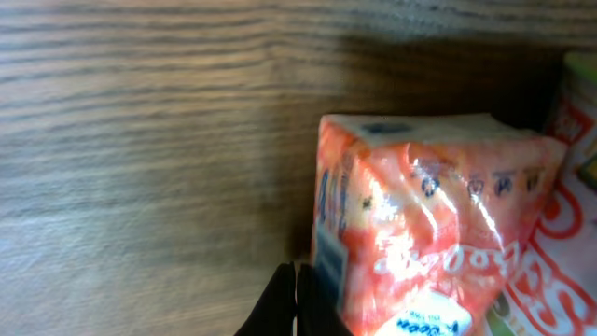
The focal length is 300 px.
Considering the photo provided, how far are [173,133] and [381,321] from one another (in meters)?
0.070

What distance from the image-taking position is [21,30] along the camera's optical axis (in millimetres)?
56

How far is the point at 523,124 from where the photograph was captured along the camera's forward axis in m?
0.105

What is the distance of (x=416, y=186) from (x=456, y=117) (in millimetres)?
38

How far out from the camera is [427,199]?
0.225 ft

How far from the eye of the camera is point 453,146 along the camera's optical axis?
0.069 metres

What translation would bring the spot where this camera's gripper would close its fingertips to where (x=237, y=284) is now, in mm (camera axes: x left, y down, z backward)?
(20, 5, -8)

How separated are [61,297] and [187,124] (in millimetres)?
64

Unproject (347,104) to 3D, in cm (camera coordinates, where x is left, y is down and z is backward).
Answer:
(-1.4, -1.7, -8.2)

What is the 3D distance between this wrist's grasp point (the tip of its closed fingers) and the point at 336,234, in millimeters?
29

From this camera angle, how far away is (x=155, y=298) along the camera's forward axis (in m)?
0.096

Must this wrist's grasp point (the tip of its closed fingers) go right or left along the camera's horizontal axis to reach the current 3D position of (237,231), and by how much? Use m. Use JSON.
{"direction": "left", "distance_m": 0.018}

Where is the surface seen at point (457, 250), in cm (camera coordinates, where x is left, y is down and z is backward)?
(-4.0, 2.1, -7.5)

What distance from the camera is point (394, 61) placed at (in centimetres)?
8.0

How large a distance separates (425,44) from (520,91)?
4.3cm

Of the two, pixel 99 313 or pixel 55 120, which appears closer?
pixel 55 120

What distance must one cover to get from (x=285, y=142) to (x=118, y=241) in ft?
0.176

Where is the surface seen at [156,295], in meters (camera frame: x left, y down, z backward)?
(0.044, 0.041, -0.095)

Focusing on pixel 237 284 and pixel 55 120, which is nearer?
pixel 55 120

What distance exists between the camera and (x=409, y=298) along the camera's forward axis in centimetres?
7.7

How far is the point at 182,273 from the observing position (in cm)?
9.4

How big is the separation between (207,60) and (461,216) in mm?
69

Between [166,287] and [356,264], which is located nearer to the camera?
[356,264]

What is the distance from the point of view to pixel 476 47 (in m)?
0.085
